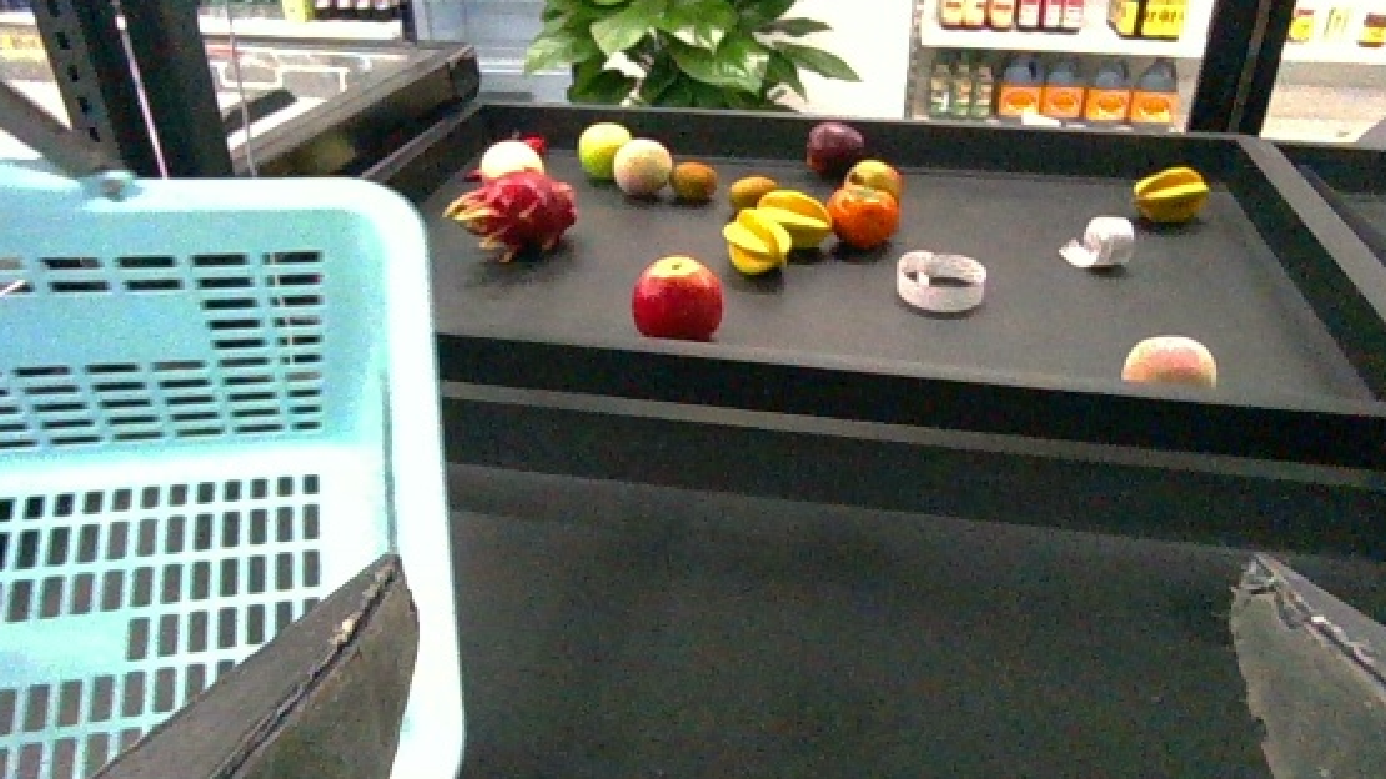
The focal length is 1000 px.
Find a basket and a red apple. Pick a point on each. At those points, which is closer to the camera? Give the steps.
Basket: at (146, 495), depth ≈ 52.1 cm
Red apple: at (675, 295), depth ≈ 100.2 cm
Comparison: 52.1 < 100.2
Answer: basket
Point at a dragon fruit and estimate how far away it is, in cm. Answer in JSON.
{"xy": [510, 210], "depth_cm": 115.0}
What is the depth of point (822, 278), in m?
1.145
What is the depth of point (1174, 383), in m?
0.845
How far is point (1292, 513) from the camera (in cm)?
73.6
